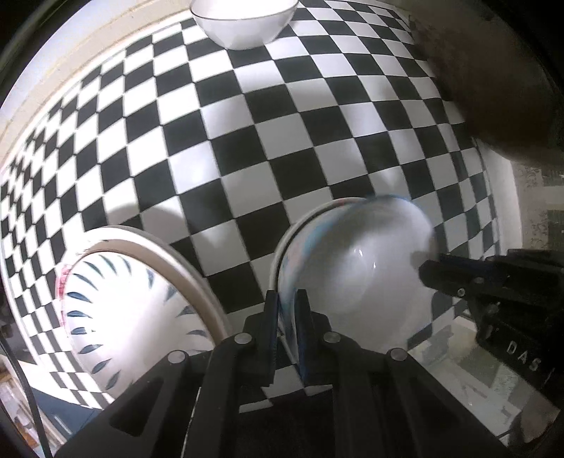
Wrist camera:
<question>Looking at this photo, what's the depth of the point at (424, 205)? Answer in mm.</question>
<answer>193 millimeters</answer>
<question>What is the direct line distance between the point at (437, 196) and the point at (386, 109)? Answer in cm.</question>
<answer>11.1 centimeters</answer>
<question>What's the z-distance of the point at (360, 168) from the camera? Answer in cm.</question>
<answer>18.6 centimeters</answer>
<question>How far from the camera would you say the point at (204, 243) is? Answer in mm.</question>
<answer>181 millimeters</answer>
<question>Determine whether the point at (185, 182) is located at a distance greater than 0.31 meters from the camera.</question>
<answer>nope</answer>
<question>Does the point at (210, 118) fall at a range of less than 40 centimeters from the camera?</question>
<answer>yep</answer>
